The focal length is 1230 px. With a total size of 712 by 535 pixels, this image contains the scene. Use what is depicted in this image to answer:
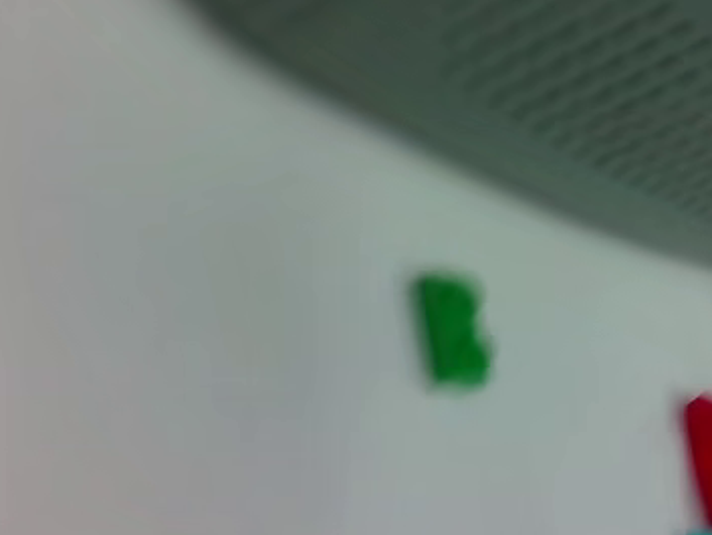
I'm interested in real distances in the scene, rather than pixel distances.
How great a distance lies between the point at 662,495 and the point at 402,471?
0.132 m

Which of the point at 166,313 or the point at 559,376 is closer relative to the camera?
the point at 166,313

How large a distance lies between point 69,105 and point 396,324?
107mm

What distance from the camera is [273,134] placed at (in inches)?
12.63

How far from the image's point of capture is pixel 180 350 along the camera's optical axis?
27.0cm

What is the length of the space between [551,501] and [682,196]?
0.366 ft

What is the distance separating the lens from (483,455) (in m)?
0.338

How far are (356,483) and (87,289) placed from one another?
3.25 inches

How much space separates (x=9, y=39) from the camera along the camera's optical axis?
0.871 feet

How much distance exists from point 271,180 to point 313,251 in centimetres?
2.1

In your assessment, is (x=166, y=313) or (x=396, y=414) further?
(x=396, y=414)

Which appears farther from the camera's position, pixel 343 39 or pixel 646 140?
pixel 646 140

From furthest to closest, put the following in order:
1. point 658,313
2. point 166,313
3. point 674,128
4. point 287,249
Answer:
1. point 658,313
2. point 674,128
3. point 287,249
4. point 166,313

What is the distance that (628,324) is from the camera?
1.408ft

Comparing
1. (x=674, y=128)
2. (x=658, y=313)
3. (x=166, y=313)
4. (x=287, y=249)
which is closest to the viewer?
(x=166, y=313)

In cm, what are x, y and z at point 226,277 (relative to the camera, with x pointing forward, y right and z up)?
(28.8, -3.0, -0.2)

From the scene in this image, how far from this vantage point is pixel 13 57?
0.265 meters

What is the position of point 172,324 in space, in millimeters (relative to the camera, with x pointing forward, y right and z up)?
(270, -40, -12)

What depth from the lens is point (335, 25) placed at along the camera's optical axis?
11.76 inches

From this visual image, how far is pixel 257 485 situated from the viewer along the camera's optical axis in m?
0.273

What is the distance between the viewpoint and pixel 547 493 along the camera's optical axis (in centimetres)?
35.5

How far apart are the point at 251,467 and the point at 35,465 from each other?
54mm

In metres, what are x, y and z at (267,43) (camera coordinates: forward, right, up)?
(0.308, -0.022, 0.056)
